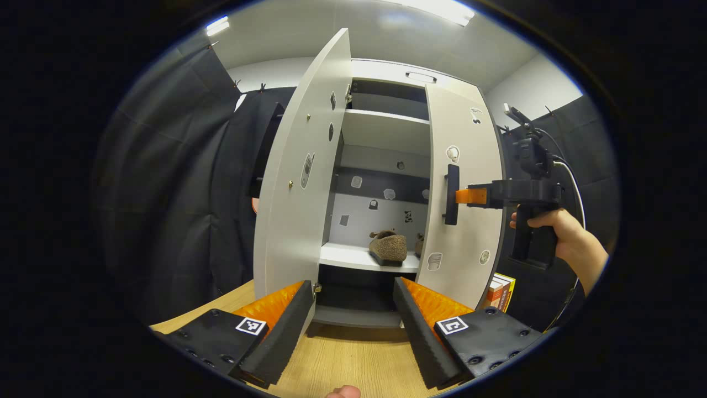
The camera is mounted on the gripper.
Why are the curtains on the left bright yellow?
They aren't yellow; they're black.
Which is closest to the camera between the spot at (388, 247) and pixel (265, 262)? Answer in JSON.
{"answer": "pixel (265, 262)"}
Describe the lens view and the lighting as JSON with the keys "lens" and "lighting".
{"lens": "fisheye, with a dark border around a round view", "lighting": "bright ceiling lights"}
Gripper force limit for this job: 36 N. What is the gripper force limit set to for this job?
36 N
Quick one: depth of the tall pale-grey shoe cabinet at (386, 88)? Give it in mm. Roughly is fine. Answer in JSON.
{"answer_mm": 479}
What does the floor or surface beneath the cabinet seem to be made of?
It seems to be made of light wood or a wood-look material.
